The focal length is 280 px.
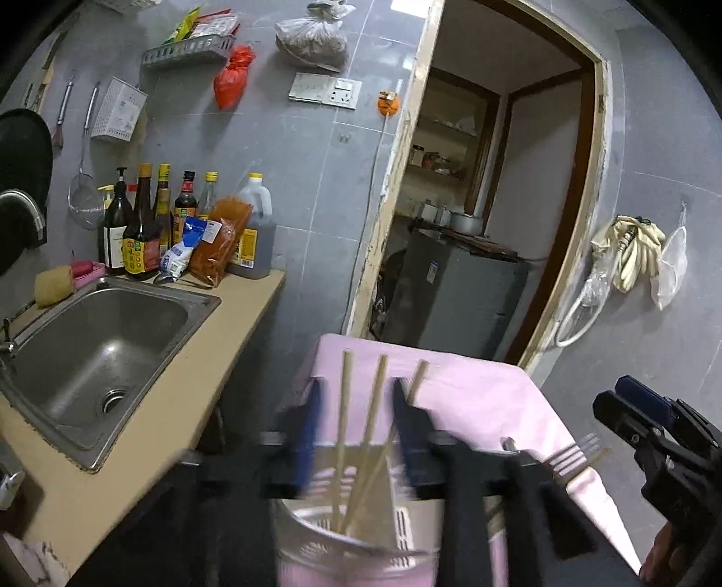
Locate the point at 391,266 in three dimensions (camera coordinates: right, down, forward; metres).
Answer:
(0.227, -0.315, 1.775)

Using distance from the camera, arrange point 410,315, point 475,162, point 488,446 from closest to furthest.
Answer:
1. point 488,446
2. point 410,315
3. point 475,162

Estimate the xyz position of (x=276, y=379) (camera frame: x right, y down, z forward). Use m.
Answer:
(-0.272, 0.222, 0.900)

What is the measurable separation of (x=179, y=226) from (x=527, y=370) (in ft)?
4.211

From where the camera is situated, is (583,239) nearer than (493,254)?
Yes

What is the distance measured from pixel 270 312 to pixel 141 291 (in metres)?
0.392

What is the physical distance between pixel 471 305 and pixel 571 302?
496 mm

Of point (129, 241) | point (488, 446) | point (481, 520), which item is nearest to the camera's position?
point (481, 520)

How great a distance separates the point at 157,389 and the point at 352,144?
2.162ft

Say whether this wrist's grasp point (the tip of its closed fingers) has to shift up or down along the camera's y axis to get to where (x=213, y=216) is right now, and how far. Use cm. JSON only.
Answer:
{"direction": "up", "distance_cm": 27.4}

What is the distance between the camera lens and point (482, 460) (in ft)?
0.229

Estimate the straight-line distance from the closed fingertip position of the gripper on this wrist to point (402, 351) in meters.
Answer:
0.386

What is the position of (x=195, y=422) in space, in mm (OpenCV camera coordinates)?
(-183, 122, 258)

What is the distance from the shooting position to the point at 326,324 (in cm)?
82.1

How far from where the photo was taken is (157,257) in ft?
1.722

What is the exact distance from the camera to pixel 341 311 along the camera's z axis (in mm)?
806

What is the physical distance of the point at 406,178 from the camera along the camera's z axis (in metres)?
1.869

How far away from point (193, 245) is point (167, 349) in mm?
317

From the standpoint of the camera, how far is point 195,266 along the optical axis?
0.564 meters

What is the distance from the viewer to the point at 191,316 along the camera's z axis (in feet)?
1.445

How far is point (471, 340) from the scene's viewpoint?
1.327m

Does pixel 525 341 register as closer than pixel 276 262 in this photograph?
No

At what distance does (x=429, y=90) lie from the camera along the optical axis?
1.538m

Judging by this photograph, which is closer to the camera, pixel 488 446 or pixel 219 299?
pixel 488 446

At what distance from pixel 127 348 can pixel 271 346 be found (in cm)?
44.9

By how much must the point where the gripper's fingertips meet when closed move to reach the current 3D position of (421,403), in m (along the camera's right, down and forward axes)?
(0.094, 0.095, 0.254)

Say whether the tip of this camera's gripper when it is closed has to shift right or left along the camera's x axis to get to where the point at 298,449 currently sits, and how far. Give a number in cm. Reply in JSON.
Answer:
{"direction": "left", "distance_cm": 1.9}
